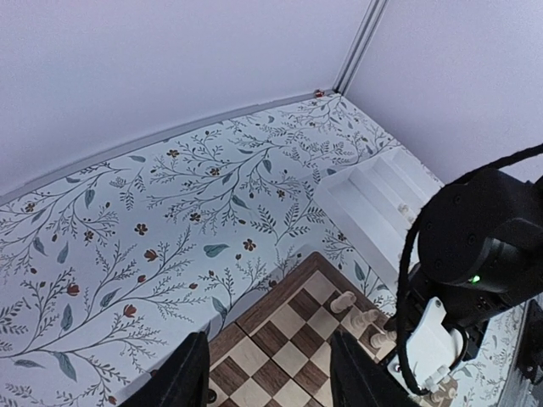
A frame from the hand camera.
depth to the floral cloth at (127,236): 33.2 centimeters
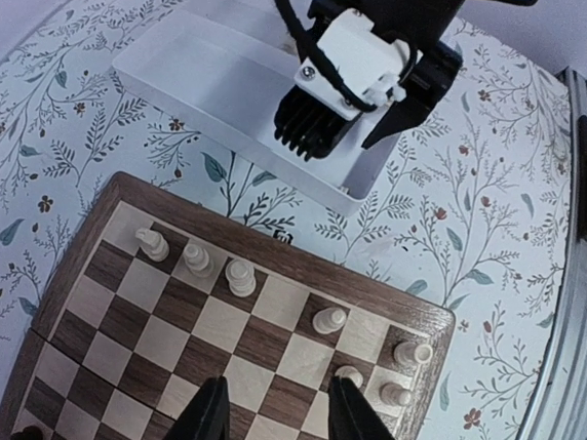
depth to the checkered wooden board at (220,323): 22.1 centimeters
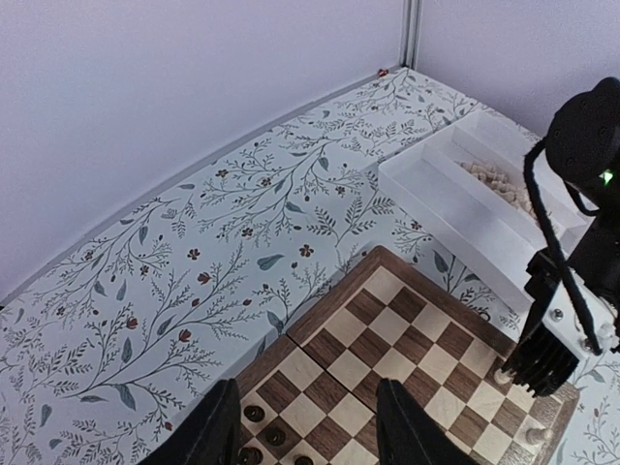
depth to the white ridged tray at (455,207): 41.5 centimeters
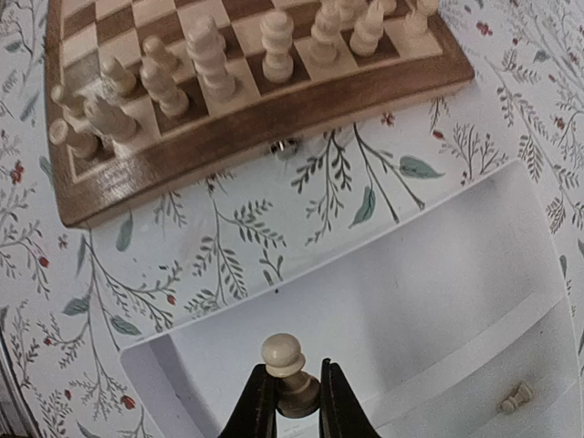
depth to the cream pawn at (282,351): 8.4 centimeters
